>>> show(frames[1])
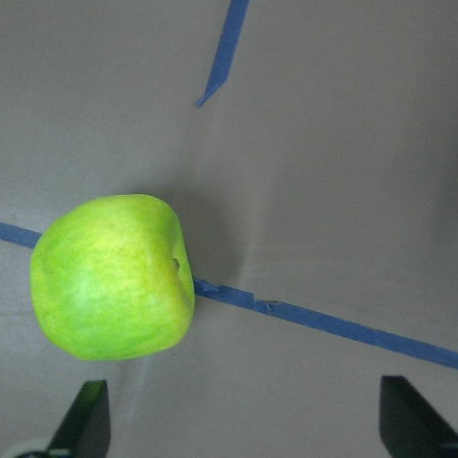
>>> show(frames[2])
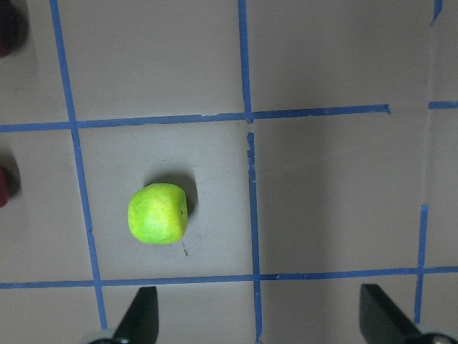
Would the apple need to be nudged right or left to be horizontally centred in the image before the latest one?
Right
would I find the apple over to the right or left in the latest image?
Left
